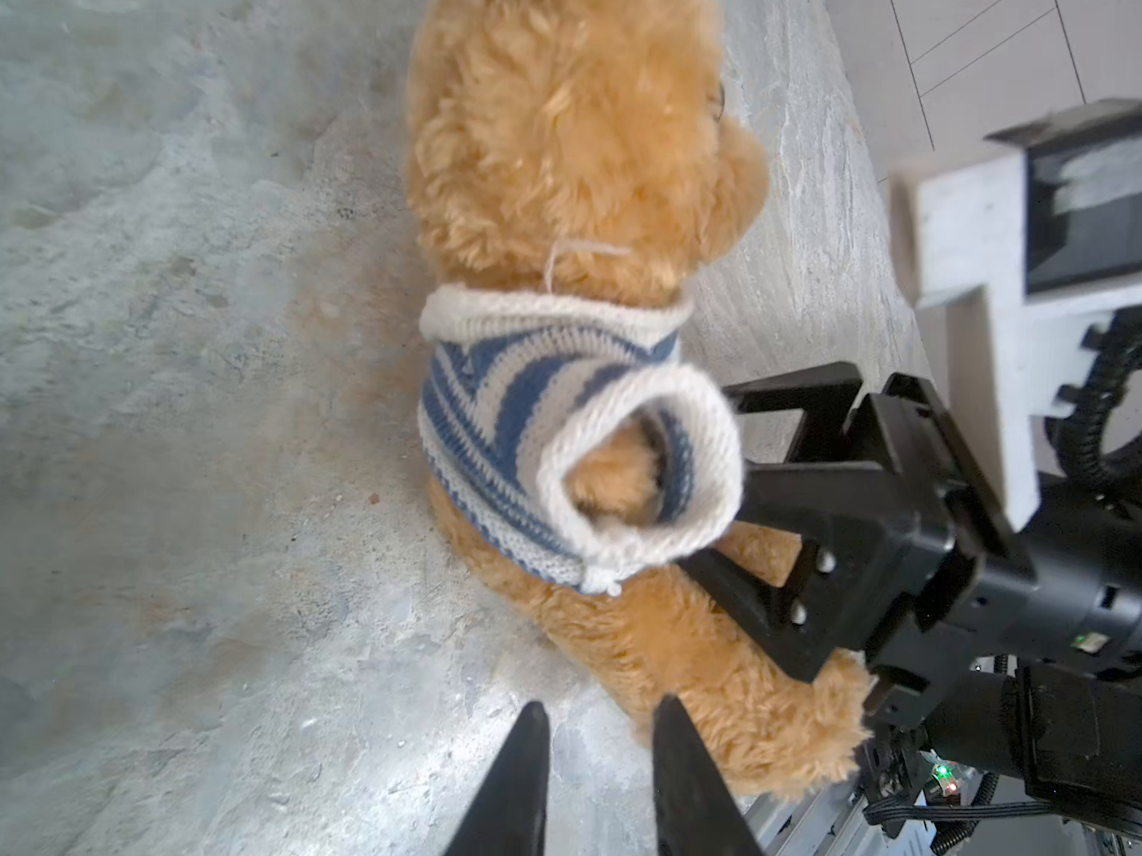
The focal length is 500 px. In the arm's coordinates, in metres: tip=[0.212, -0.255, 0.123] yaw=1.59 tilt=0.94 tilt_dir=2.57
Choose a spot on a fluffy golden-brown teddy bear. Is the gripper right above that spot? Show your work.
Fluffy golden-brown teddy bear: pixel (577, 142)
Spot straight below the gripper: (400, 660)
Gap right in the picture ≈ -0.011 m (measured parallel to the ground, though from here the point appears right of the landing spot)
Gap up in the picture ≈ 0.114 m
Picture right, in the arm's axes = (cos(yaw), sin(yaw)) = (cos(1.59), sin(1.59)) = (-0.019, 1.000)
Picture up, in the arm's axes = (-sin(yaw), cos(yaw)) = (-1.000, -0.019)
Move = gap right · picture right + gap up · picture up = -0.011 · (-0.019, 1.000) + 0.114 · (-1.000, -0.019) = (-0.114, -0.013) m
New position = tip + move = (0.212, -0.255) + (-0.114, -0.013) = (0.098, -0.268) m
Distance to move = √((-0.114)² + (-0.013)²) = 0.115 m
Lined up (within 0.02 m)? 0.115 ≥ 0.02, so no
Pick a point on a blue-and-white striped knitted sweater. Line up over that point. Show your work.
Blue-and-white striped knitted sweater: pixel (547, 369)
Spot straight below the gripper: (400, 660)
Gap right in the picture ≈ -0.013 m (measured parallel to the ground, though from here the point appears right of the landing spot)
Gap up in the picture ≈ 0.064 m
Picture right, in the arm's axes = (cos(yaw), sin(yaw)) = (cos(1.59), sin(1.59)) = (-0.019, 1.000)
Picture up, in the arm's axes = (-sin(yaw), cos(yaw)) = (-1.000, -0.019)
Move = gap right · picture right + gap up · picture up = -0.013 · (-0.019, 1.000) + 0.064 · (-1.000, -0.019) = (-0.064, -0.014) m
New position = tip + move = (0.212, -0.255) + (-0.064, -0.014) = (0.148, -0.269) m
Distance to move = √((-0.064)² + (-0.014)²) = 0.066 m
Lined up before the move (within 0.02 m)? 0.066 ≥ 0.02, so no
